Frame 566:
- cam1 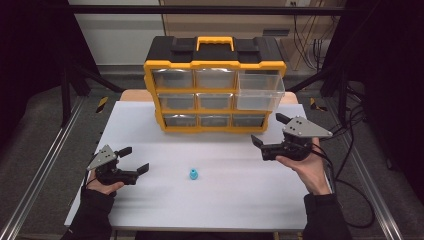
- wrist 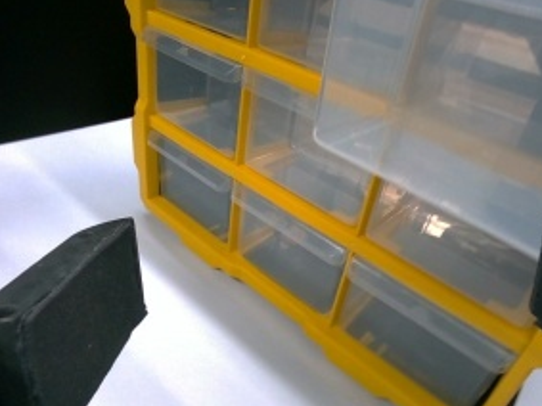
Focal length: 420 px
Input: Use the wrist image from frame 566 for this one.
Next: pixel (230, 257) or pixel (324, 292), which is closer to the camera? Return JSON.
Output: {"estimate": "pixel (324, 292)"}
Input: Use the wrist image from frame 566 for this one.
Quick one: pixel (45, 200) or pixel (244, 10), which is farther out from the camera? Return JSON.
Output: {"estimate": "pixel (45, 200)"}
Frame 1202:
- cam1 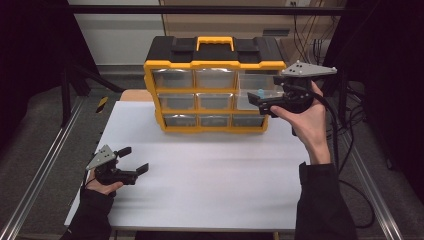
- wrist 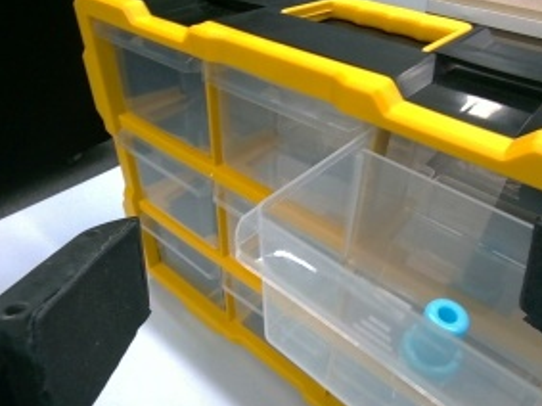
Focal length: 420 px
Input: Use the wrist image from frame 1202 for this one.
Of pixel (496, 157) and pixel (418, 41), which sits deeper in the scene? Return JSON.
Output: {"estimate": "pixel (418, 41)"}
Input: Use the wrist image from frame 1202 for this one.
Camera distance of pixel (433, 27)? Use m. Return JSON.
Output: {"estimate_m": 0.275}
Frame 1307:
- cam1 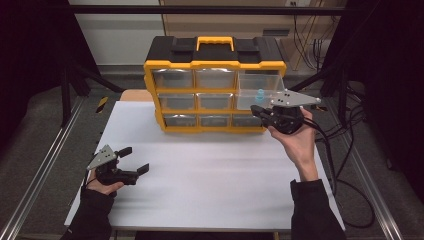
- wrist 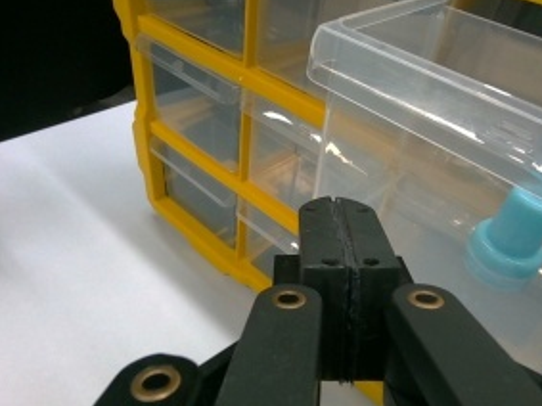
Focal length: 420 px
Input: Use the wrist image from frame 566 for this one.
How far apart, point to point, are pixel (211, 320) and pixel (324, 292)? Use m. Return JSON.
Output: {"estimate_m": 0.102}
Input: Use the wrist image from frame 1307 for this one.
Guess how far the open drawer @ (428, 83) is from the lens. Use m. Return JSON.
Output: {"estimate_m": 0.095}
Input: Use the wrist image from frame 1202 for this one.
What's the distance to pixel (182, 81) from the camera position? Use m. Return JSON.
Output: {"estimate_m": 0.294}
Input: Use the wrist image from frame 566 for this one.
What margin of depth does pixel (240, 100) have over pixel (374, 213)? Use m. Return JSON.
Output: {"estimate_m": 0.049}
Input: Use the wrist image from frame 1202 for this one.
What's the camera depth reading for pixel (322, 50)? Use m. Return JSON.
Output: {"estimate_m": 0.213}
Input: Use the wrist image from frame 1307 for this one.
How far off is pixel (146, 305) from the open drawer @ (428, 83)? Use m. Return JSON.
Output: {"estimate_m": 0.348}
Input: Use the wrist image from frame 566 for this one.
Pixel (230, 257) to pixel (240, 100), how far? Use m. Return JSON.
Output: {"estimate_m": 0.151}
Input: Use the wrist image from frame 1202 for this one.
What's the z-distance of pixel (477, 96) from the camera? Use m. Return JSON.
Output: {"estimate_m": 0.195}
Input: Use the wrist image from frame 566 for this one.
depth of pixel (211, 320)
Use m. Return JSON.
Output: {"estimate_m": 0.362}
